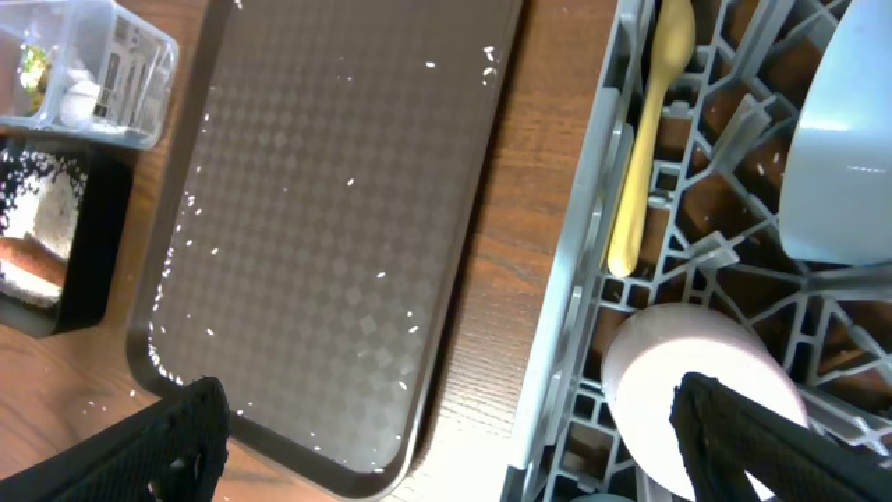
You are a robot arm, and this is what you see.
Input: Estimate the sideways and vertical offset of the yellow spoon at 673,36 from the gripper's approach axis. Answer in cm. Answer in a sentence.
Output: To line the gripper up with the yellow spoon at 673,36 in its own frame, it should move 11.7 centimetres right and 7.5 centimetres up.
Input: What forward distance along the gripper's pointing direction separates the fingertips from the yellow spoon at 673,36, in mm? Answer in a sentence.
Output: Projected onto the approach axis, the distance from the fingertips to the yellow spoon at 673,36 comes to 183 millimetres.
